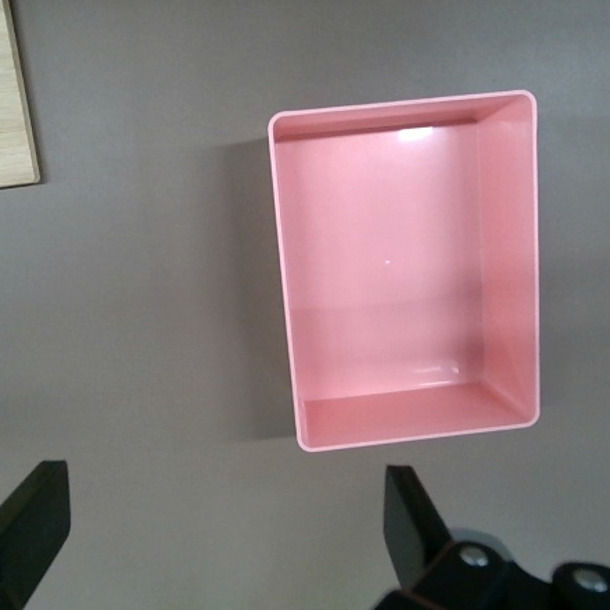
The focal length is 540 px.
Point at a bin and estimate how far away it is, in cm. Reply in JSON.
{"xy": [412, 271], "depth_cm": 59.6}
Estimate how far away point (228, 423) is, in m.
0.619
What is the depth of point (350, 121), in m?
0.521
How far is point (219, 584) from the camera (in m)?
0.654
